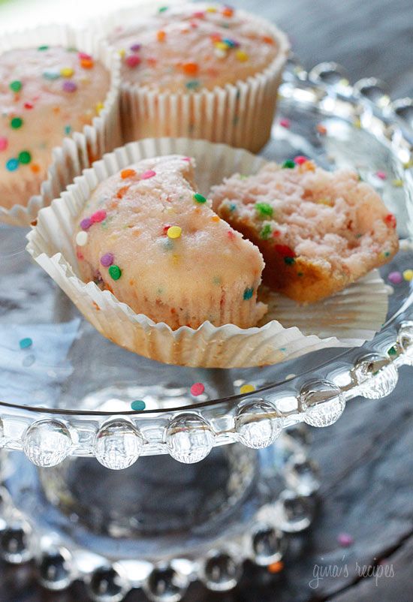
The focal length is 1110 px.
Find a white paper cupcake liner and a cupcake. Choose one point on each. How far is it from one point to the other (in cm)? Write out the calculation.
White paper cupcake liner: pixel (204, 339), depth ~ 32.2 cm
Cupcake: pixel (168, 248), depth ~ 32.1 cm
Difference across the image ~ 2.8 cm
Depth difference = 32.2 - 32.1 = 0.1 cm
Total distance = sqrt(difference across the image**2 + depth difference**2) = sqrt(2.8**2 + 0.1**2) = 2.8 cm
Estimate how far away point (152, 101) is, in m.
0.400
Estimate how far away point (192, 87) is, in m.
0.402
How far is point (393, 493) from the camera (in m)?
0.403
